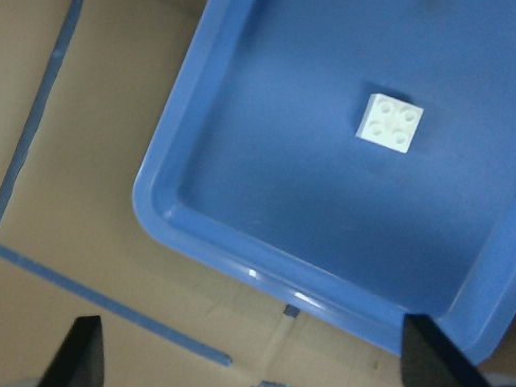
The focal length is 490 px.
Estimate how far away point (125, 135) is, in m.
0.39
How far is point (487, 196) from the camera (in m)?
0.35
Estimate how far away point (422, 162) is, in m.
0.35
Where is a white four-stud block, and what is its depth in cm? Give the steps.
Pixel: (388, 126)
Opposite edges: (363, 113), (414, 131)
Size in pixels = √((414 - 363)² + (131 - 113)²) = 54 px
Actual size ≈ 3.7 cm
Depth = focal length · actual size / size in pixels = 490 · 3.7 / 54 = 33.6 cm
